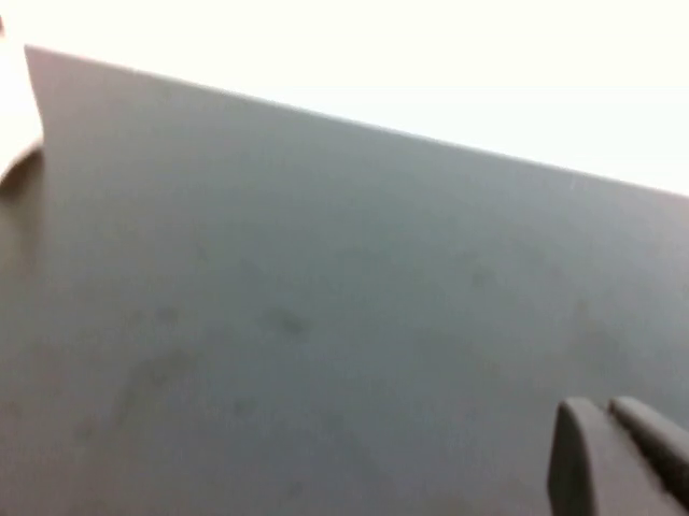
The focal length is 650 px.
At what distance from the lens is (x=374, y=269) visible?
41.1 centimetres

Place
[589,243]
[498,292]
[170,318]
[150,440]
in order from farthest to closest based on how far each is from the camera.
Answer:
1. [589,243]
2. [498,292]
3. [170,318]
4. [150,440]

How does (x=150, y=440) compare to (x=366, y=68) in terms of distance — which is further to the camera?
(x=366, y=68)

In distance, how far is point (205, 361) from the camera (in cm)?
31.9

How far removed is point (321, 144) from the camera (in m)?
0.52

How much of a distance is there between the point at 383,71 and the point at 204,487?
1.335 feet

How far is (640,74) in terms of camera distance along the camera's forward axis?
557 mm

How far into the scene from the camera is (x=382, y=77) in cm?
56.8

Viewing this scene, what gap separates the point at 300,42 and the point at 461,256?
0.24 metres

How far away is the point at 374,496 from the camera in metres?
0.28

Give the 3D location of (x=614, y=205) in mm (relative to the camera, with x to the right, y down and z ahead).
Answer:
(233, -57, 566)

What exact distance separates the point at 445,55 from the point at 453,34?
1.8 cm

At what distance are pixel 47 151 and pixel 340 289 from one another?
21.2cm

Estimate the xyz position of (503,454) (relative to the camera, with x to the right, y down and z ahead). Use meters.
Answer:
(0.078, 0.089, 0.319)

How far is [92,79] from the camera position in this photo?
515 mm

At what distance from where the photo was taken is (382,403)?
32.5cm

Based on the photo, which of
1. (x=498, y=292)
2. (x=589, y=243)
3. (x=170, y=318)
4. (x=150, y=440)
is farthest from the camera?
(x=589, y=243)

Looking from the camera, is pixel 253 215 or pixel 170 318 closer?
pixel 170 318

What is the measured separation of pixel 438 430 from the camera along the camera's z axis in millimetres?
320

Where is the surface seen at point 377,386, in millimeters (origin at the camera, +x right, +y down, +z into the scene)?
(18, 59, 334)

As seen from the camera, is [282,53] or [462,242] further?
[282,53]

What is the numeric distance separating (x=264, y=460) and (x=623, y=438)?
20.7 centimetres

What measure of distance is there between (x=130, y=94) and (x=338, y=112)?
0.18 metres
